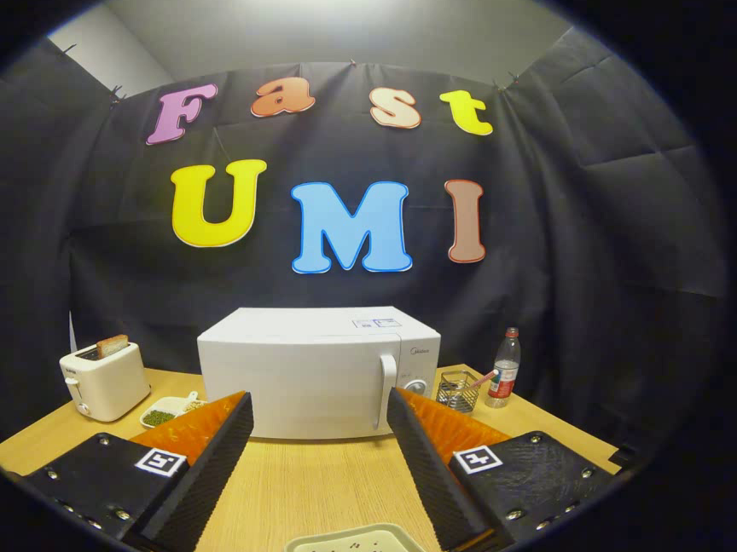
**How far apart, point to point, are the surface at (273, 324) and the plastic bottle @ (506, 367)?
A) 19.5 in
B) 36.7 in**
A

**Which of the white microwave @ (314, 371) and the surface at (463, 318) is at the greater distance from the camera?
A) the white microwave @ (314, 371)
B) the surface at (463, 318)**
B

**How far is the wooden table @ (297, 486) located from the white microwave @ (314, 371)?
A) 34.0 in
B) 68.3 in
C) 16.9 in
D) 8.4 in**
D

**Which is closer to where the photo was taken from, the plastic bottle @ (506, 367) or the white toaster @ (104, 382)?
A) the white toaster
B) the plastic bottle**
A

